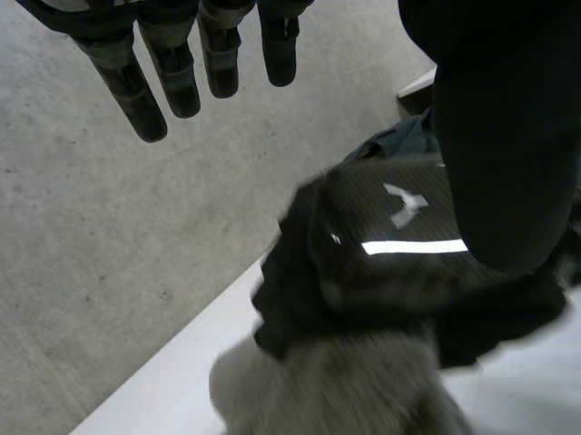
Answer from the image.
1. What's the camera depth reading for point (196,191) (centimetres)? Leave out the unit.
77.2
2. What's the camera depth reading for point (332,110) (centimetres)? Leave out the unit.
123.6
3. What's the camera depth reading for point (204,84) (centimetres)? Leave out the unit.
83.5
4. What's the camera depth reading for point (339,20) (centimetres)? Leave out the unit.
138.9
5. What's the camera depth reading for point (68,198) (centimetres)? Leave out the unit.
58.6
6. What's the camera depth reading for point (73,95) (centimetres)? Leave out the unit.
61.8
